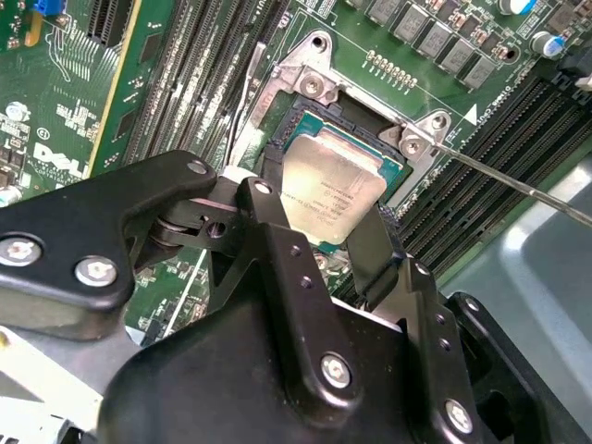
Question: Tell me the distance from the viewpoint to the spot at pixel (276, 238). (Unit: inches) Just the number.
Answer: 3.4

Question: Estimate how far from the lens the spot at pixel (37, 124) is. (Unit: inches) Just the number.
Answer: 5.9

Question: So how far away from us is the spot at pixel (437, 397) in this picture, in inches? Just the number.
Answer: 2.7

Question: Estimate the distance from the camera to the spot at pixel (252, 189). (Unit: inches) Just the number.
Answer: 4.2

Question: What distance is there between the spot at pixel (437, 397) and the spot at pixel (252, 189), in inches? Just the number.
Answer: 2.7

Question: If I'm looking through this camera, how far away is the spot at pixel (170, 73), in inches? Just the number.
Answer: 5.3

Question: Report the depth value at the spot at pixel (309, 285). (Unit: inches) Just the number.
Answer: 3.1

